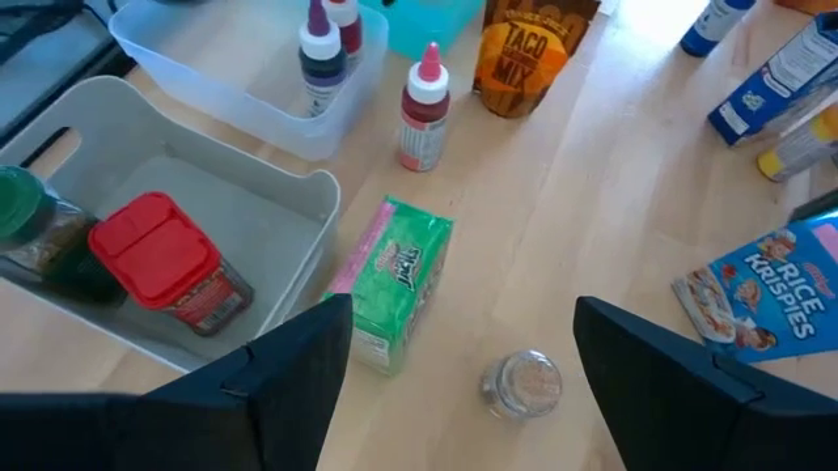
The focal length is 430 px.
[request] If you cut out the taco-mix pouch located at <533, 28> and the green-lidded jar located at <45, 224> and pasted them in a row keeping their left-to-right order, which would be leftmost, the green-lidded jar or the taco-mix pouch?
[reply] the green-lidded jar
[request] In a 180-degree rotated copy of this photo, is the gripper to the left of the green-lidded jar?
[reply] yes
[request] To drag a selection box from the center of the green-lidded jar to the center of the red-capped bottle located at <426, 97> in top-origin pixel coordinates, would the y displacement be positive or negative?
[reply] negative
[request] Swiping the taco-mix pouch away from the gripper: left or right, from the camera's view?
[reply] right
